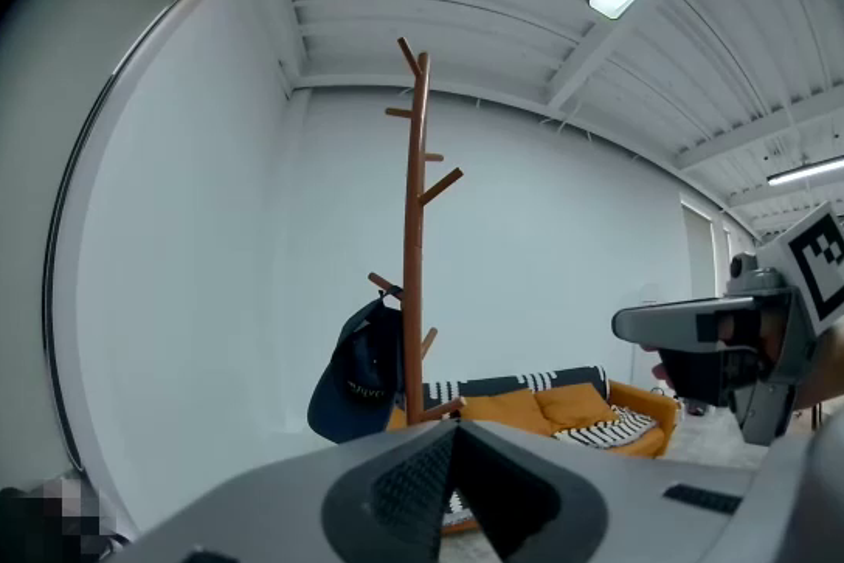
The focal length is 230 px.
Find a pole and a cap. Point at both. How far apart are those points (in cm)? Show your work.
Pole: pixel (413, 222), depth ≈ 36.8 cm
Cap: pixel (357, 377), depth ≈ 37.8 cm
Offset across the image ≈ 27.9 cm
Depth offset = 37.8 - 36.8 = 1.0 cm
Distance = √(offset across the image² + depth offset²) = √(27.9² + 1.0²) = 27.9 cm
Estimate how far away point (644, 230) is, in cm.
165.2
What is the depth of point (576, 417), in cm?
119.1
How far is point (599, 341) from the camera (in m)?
1.575
